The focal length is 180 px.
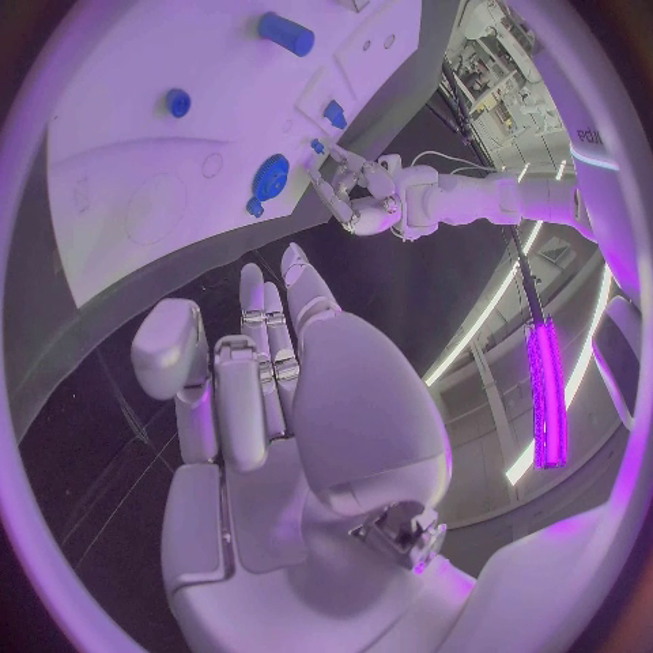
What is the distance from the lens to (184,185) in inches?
4.83

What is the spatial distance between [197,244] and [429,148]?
778 mm

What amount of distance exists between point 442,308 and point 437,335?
0.560ft

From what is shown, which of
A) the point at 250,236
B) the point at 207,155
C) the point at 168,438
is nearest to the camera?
the point at 207,155

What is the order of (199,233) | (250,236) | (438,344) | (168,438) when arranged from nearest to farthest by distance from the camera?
(199,233), (250,236), (168,438), (438,344)

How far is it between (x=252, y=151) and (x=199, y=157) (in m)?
0.068

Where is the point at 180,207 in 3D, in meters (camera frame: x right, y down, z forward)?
(-0.139, -0.094, 0.136)

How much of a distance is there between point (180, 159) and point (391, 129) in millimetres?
618

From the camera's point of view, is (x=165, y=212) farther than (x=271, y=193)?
No

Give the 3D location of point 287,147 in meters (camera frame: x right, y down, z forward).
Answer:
(-0.044, -0.194, 0.202)

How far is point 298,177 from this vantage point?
0.290m

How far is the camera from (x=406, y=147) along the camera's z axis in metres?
0.518

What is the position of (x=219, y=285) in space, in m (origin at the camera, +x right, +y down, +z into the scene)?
(-0.405, -0.129, 0.667)

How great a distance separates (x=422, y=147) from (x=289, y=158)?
0.611 metres

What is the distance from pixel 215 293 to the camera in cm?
65.0

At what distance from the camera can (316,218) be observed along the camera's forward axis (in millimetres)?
590

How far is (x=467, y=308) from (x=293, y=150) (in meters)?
1.248

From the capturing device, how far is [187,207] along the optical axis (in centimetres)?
14.4

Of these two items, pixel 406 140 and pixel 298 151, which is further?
pixel 406 140

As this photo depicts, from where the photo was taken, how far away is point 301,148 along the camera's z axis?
8.92 inches

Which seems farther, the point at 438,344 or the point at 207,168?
the point at 438,344

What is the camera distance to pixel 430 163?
517mm

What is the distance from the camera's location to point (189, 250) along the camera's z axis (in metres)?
0.196
